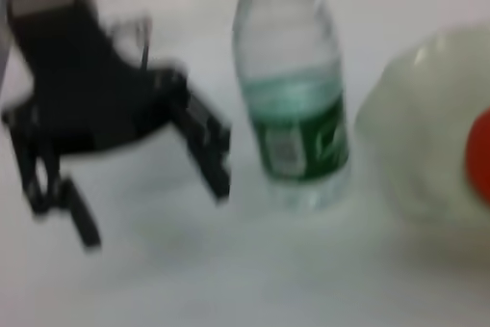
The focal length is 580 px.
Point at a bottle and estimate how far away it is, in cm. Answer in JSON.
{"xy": [285, 43], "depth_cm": 30.1}
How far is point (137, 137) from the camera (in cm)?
32.3
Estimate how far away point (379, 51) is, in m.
0.504
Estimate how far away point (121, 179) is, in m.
0.443
